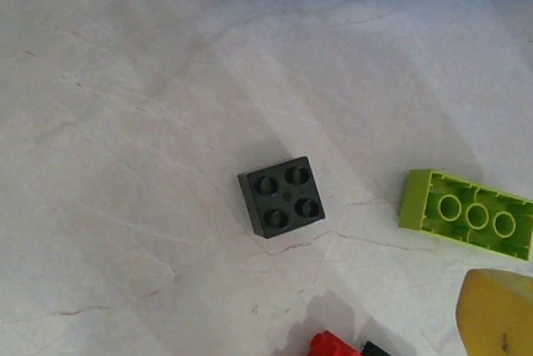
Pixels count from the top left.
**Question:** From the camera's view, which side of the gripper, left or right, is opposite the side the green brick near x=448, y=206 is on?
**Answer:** left

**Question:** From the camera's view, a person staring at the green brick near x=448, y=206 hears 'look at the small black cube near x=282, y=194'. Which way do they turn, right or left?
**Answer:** left

